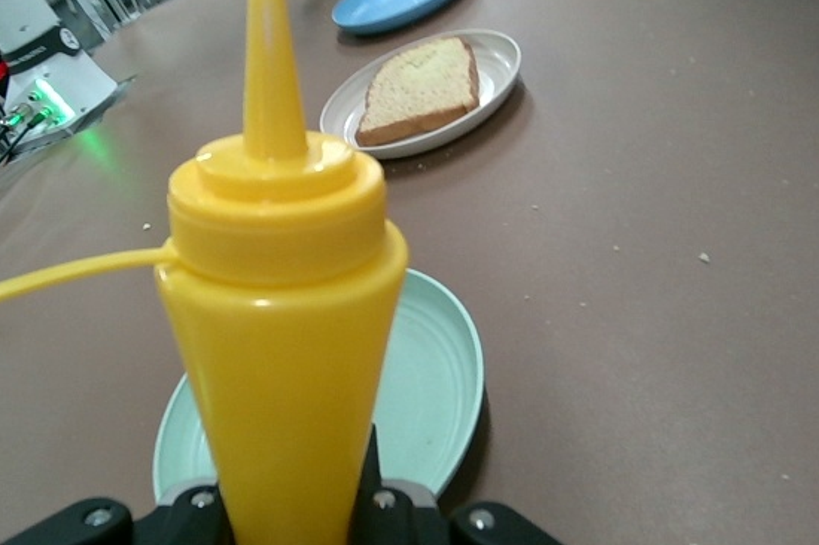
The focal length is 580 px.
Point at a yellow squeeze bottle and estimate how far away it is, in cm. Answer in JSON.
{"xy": [280, 282], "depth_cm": 8.6}
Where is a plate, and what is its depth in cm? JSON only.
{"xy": [432, 373], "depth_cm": 32.4}
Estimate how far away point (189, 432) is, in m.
0.351
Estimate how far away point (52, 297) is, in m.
0.585
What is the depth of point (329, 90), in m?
0.687
